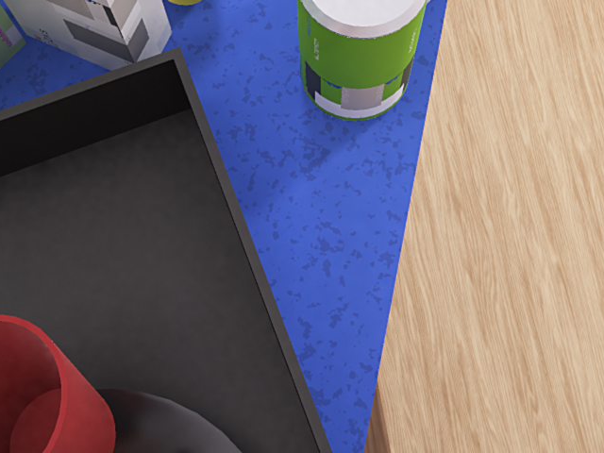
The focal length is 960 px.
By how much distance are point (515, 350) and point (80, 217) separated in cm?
92.1

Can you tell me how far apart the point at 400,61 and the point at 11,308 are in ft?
0.852

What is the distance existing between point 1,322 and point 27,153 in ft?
0.449

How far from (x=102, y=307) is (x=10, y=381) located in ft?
0.244

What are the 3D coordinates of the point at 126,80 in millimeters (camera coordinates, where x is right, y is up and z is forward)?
(-94, 78, 513)

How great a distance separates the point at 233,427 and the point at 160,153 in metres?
0.167

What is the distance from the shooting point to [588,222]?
1.402 metres

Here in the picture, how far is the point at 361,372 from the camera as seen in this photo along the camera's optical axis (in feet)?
1.776

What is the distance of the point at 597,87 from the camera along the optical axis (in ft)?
4.768

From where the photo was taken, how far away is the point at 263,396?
1.758 feet

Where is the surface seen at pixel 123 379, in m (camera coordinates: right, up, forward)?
(-0.100, -0.086, 0.540)

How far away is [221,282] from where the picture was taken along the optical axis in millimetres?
552

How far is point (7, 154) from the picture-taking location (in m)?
0.544

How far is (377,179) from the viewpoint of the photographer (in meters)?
0.569

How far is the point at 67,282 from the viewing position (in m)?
0.554

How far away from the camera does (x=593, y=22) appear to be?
148.0 cm

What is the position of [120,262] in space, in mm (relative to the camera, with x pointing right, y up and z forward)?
(-105, -21, 556)

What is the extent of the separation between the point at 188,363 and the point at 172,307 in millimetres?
34
